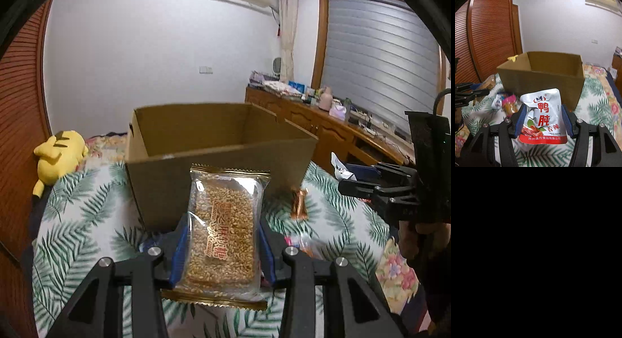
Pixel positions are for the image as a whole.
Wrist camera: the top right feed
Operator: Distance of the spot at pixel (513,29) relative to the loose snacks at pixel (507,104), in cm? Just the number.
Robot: 123.7
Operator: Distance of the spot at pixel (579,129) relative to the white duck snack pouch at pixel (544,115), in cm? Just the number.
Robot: 5.6
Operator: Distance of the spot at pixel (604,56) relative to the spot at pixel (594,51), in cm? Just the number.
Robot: 31.7
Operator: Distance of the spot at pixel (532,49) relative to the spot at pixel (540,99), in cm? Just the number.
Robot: 223.9
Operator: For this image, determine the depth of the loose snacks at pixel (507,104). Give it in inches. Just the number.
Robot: 9.3
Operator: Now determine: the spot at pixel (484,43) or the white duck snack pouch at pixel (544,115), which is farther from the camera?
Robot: spot at pixel (484,43)
